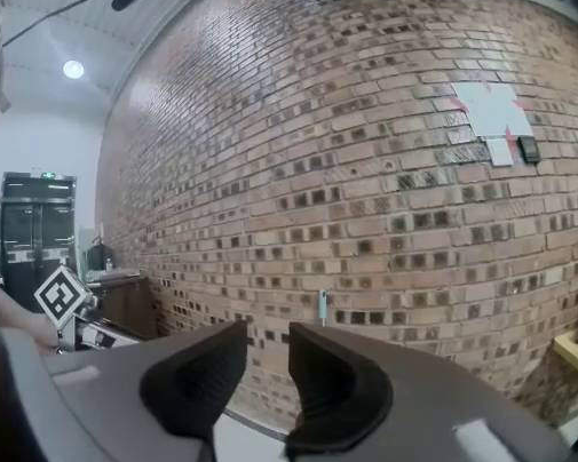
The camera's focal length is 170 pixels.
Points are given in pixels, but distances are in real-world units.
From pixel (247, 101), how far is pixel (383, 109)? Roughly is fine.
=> 606 millimeters
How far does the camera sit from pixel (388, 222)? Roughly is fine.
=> 506 millimeters
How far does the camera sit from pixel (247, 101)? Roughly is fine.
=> 719 millimeters
